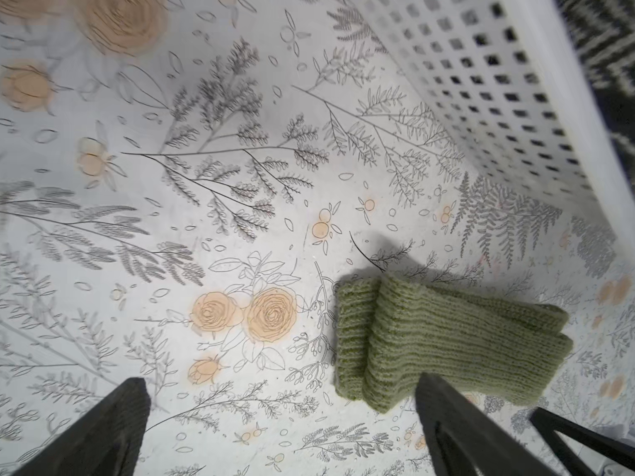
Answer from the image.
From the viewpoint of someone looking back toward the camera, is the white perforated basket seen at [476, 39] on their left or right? left
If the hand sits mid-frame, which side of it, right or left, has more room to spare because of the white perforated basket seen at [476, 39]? left
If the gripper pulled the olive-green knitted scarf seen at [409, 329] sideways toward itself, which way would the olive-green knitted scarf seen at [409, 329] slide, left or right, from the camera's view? left
